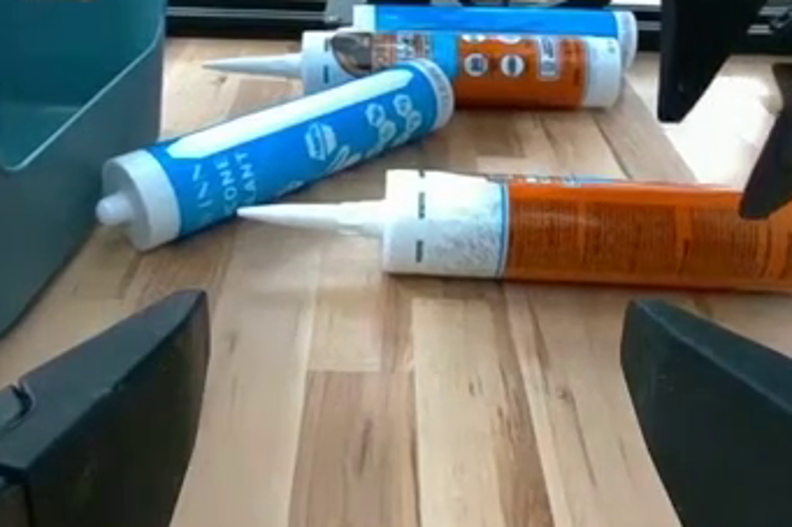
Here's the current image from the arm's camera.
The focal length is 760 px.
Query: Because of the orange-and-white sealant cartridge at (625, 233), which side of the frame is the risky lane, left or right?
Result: right
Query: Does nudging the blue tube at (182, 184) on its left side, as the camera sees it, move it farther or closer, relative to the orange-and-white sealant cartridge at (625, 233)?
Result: closer
